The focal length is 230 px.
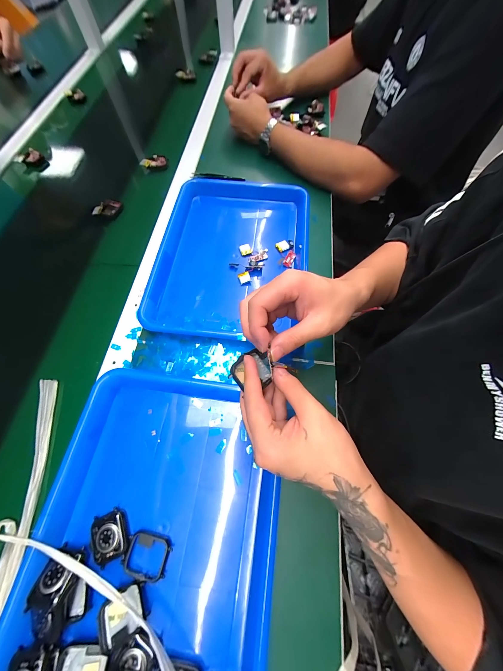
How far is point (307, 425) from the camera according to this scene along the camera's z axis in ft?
0.617

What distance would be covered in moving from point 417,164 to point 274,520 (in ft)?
1.944

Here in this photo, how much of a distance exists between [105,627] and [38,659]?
0.183 feet

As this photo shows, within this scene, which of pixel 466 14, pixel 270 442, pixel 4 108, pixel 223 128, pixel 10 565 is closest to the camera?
pixel 270 442

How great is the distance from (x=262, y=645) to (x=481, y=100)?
0.722 meters

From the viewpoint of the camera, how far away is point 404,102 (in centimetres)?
36.6

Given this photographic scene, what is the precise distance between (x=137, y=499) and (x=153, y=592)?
8.6cm

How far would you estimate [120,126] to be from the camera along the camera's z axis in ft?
3.102

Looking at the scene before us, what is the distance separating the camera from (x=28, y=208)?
40.12 inches

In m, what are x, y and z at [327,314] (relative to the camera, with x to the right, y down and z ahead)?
(0.071, -0.020, 0.216)

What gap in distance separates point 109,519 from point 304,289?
0.323 m

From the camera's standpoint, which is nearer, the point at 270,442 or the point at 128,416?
the point at 270,442

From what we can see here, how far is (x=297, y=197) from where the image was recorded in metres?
0.452

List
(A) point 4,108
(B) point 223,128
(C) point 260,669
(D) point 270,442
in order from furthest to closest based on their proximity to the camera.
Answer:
(A) point 4,108 → (B) point 223,128 → (C) point 260,669 → (D) point 270,442

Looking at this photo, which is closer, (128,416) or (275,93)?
(128,416)

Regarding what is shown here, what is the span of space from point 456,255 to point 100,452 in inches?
18.75

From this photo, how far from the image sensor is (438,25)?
347 mm

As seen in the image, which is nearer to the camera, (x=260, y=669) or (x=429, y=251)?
(x=260, y=669)

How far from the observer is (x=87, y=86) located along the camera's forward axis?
0.821 metres

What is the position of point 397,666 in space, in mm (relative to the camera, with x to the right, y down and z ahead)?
(328, 743, 518)

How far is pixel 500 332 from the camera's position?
0.190 m

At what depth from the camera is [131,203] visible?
0.482 m

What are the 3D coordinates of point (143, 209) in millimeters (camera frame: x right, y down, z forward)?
(-227, -265, 484)
